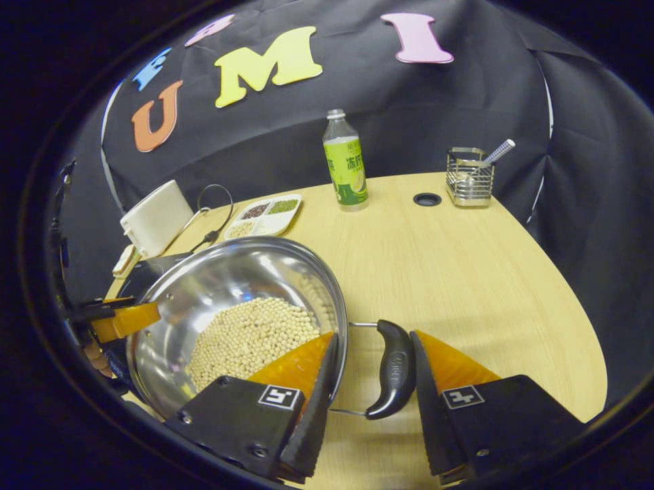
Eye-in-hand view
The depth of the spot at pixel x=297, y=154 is 0.615 m.
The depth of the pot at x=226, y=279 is 0.254 m.
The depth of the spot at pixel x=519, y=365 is 0.108 m.
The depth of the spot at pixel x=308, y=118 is 0.539 m.
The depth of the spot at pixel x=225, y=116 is 0.541 m.
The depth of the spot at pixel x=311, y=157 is 0.615 m.
